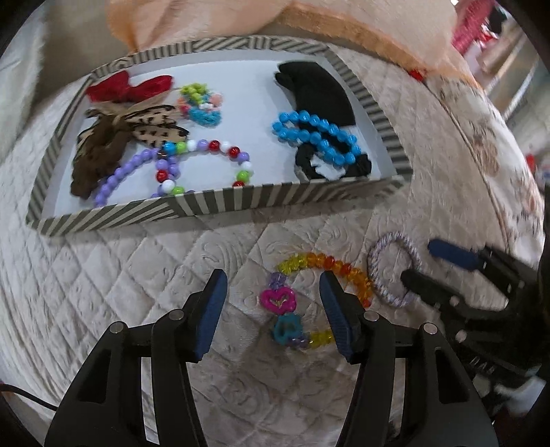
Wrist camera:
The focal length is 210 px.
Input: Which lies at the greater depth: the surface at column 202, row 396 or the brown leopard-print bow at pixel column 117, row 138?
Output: brown leopard-print bow at pixel column 117, row 138
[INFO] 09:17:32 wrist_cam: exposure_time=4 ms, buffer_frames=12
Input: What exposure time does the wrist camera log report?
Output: The log reports an exposure time of 4 ms.
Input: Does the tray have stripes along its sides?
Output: Yes, it does.
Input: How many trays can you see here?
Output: Just one tray.
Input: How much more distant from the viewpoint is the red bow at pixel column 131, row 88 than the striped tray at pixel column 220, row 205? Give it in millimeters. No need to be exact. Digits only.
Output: 24
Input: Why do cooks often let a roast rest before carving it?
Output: Resting a roast helps it hold on to more of its juices when it is carved.
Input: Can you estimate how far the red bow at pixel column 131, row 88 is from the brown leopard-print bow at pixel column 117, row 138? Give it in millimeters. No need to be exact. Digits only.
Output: 79
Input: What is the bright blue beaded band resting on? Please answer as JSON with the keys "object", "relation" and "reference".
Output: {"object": "blue beaded band", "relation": "on", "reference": "black fabric item"}
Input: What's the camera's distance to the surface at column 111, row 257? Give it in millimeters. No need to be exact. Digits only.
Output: 122
